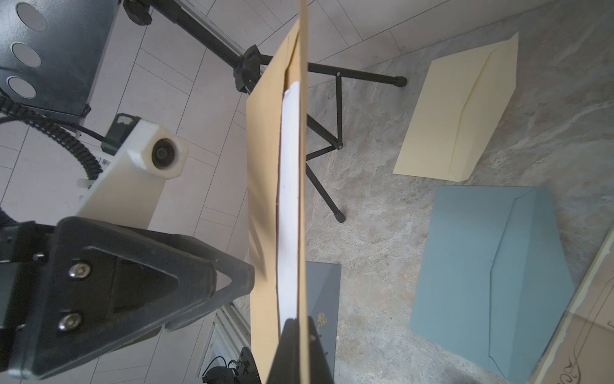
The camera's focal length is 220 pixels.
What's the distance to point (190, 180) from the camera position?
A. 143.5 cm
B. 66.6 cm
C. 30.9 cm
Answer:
B
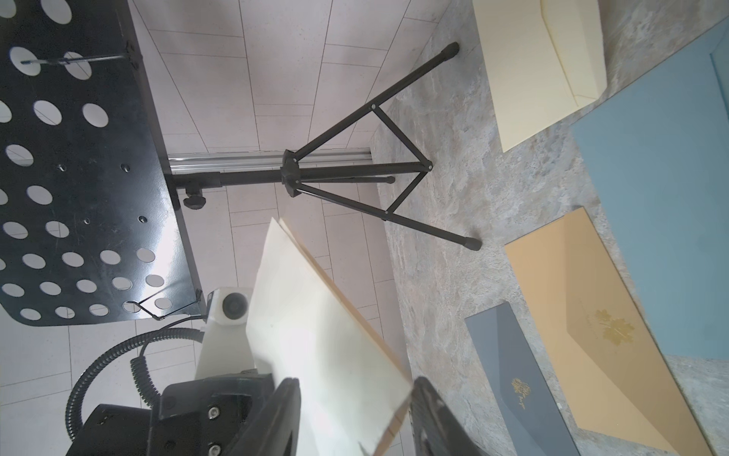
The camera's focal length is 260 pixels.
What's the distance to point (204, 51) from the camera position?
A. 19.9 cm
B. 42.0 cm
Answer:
B
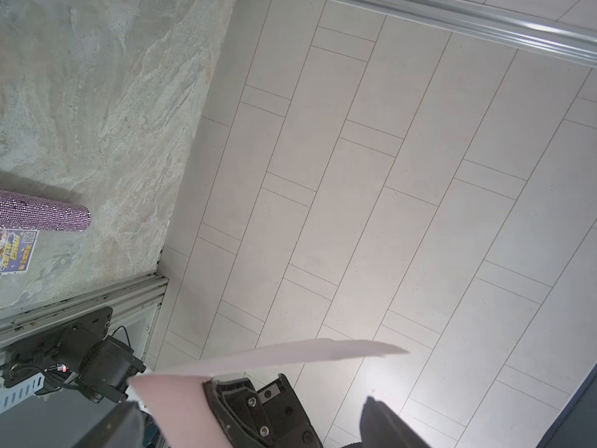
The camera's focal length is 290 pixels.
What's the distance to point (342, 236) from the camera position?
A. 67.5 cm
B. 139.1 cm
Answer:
A
